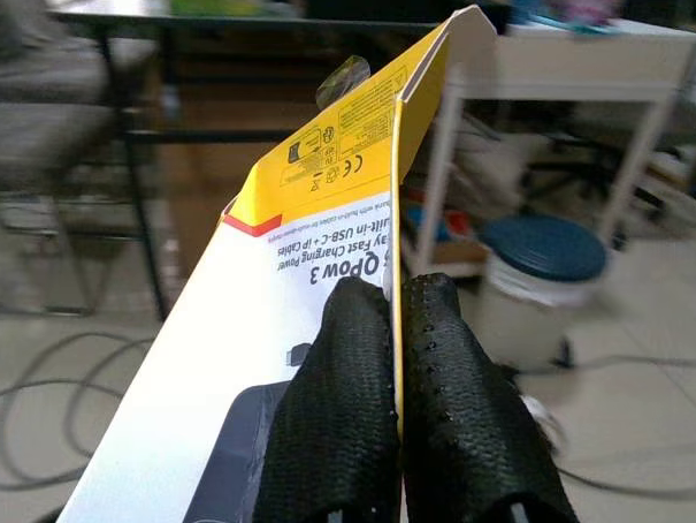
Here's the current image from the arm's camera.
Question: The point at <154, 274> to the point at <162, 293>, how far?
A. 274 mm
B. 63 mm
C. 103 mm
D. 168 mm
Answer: B

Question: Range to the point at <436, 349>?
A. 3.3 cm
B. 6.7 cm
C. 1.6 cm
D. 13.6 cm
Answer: B

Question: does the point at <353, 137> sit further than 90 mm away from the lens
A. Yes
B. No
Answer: A

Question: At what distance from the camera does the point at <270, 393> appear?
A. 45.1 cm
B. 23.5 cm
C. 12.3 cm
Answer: C

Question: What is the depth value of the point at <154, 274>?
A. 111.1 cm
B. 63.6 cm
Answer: A

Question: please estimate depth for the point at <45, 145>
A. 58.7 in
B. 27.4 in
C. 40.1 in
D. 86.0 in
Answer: C

